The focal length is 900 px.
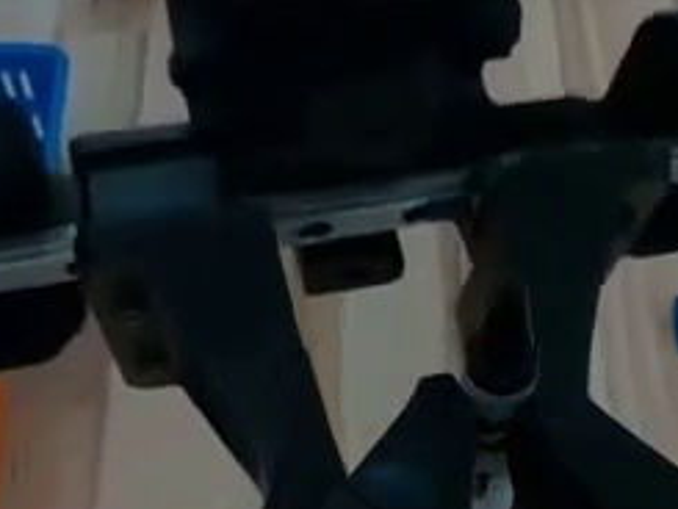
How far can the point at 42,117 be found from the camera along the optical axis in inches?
14.51

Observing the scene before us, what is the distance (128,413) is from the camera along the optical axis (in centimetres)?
35.7

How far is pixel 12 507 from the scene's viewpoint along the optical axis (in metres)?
0.337

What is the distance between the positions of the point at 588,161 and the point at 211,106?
0.207 ft

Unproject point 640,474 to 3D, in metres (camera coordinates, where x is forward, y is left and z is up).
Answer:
(0.075, -0.026, -0.019)

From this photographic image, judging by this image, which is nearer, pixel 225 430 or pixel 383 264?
pixel 225 430

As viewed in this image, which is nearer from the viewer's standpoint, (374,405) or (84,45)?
(374,405)

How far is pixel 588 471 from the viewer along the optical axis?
0.250 feet

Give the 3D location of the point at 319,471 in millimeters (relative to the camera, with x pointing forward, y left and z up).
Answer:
(131, 3, -32)

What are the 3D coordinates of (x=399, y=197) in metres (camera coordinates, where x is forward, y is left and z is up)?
(0.156, -0.011, 0.010)

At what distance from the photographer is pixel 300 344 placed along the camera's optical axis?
0.447 ft

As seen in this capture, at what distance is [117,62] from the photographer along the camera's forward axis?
17.18 inches

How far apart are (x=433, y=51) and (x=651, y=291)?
27.7 cm

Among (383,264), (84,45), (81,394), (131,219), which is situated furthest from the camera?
(84,45)

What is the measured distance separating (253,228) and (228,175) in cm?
1.6

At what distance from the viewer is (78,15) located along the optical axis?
1.469ft

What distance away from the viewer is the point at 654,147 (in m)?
0.146

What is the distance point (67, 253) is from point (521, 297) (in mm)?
72

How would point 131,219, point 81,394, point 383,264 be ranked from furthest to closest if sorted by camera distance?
1. point 81,394
2. point 383,264
3. point 131,219

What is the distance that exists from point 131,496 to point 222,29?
9.56 inches

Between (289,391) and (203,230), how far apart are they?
2.7 centimetres

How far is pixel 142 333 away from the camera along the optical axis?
0.513ft

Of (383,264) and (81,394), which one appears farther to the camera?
(81,394)
